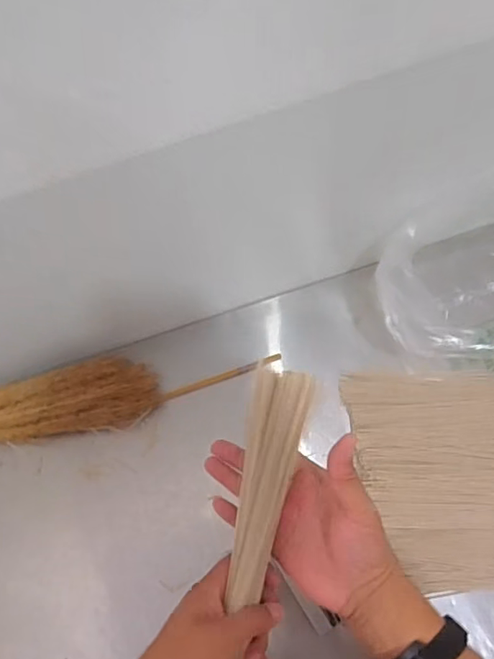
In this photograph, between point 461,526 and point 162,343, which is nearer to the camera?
point 461,526

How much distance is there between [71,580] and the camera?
686 mm

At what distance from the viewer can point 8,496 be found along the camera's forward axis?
742mm

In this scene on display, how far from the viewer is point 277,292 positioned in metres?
0.82

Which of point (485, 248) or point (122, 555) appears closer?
point (122, 555)

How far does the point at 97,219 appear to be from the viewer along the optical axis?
0.69 metres

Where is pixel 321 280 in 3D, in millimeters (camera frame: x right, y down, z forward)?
(105, -58, 815)

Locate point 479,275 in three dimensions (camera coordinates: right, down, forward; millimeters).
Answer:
(324, -65, 807)

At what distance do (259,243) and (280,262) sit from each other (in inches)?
1.56

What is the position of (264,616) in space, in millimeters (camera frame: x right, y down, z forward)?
(13, 226, 393)

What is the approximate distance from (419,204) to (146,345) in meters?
0.42

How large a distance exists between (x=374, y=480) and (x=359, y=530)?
1.058 feet

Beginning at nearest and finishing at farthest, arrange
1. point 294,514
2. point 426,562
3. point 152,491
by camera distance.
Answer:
point 294,514 → point 426,562 → point 152,491

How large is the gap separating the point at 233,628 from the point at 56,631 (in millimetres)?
396

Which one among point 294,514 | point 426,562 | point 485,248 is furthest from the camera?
point 485,248

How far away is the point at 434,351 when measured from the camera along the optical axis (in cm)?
64.0

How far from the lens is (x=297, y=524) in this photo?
16.90 inches

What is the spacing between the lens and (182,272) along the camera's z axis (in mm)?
770

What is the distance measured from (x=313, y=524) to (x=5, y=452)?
20.57 inches

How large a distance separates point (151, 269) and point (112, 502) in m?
0.31

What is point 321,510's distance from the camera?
0.42m

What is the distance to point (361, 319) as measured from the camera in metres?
0.81

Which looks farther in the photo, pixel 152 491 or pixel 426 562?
pixel 152 491
